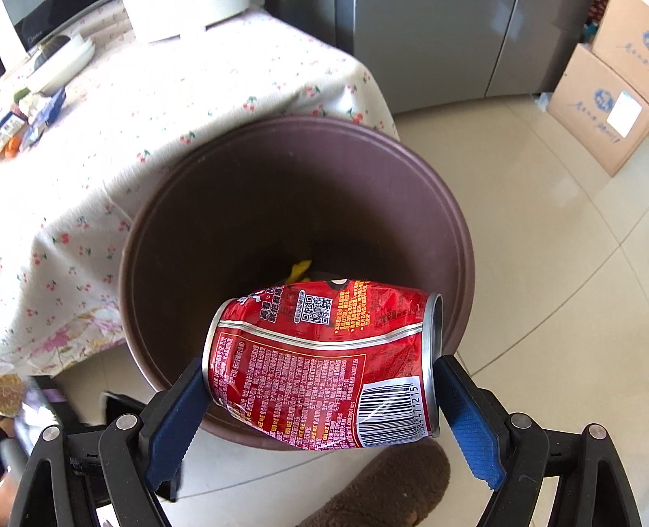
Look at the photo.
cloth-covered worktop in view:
Yes
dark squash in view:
No
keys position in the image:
No keys visible
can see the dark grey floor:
No
